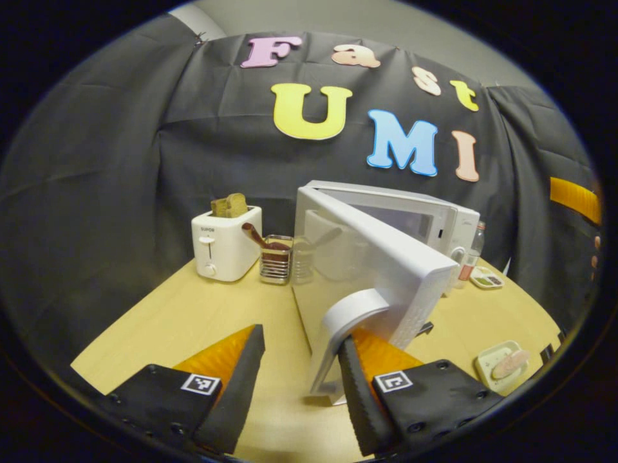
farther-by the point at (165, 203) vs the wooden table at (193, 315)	415 mm.
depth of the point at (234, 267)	492 mm.
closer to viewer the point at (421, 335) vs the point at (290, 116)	The point at (421, 335).
